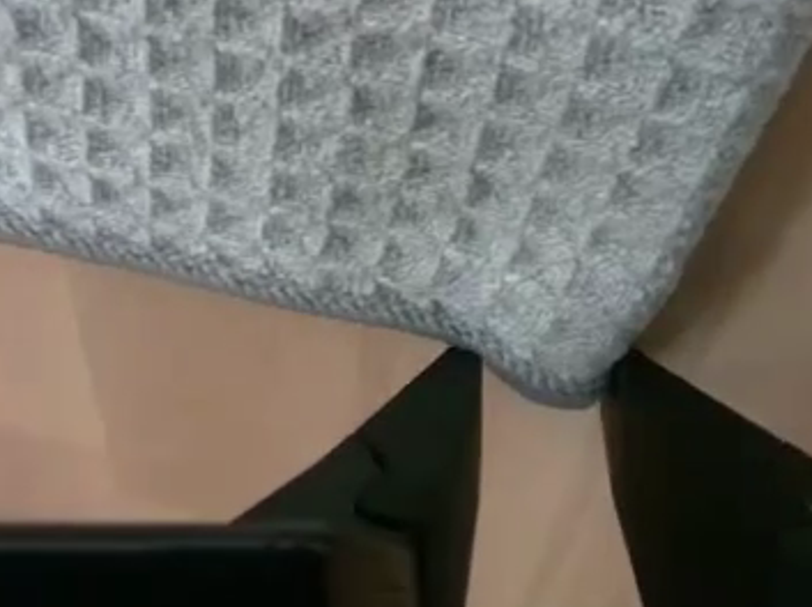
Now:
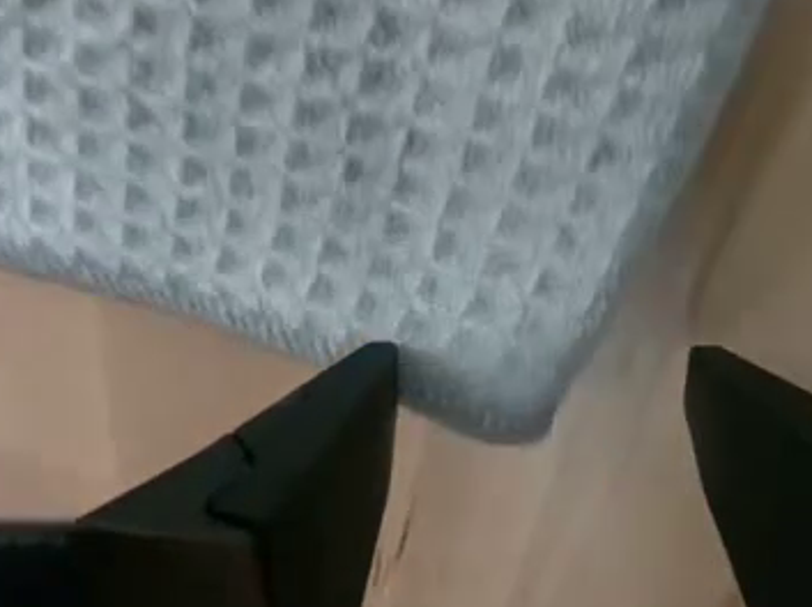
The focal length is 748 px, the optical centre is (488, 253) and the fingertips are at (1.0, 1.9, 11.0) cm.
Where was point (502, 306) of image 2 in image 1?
[550, 264]
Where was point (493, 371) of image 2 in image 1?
[541, 332]
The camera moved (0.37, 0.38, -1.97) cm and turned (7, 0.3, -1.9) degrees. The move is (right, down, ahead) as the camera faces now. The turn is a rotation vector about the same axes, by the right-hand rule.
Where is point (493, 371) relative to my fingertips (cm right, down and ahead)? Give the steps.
Same point in image 1: (541, 332)
Lens distortion: small
Corrected for the turn = (541, 332) rotated by (-7, -0.3, 1.9) degrees = (534, 428)
Parallax in y = 428 - 371 = 57 px
Pixels from centre = 428 - 253 = 175 px
Depth = (focal length · move down - pixels from centre · move ahead) / parallax = (748 · 0.38 - 175 · (-1.97)) / 57 = (284.24 - (-344.75)) / 57 = 628.99 / 57 = 11.0 cm
Right of the camera = (x - centre x) · depth / focal length = (493 - 488) · 11.0 / 748 = 0.1 cm
Down from the camera = (y - centre y) · depth / focal length = (371 - 253) · 11.0 / 748 = 1.7 cm
Offset = (right, down, depth) - fingertips = (0.1, 1.7, 11.0) - (1.0, 1.9, 11.0) = (-0.9, -0.2, 0.0) cm
Is that point where the fingertips would close? yes
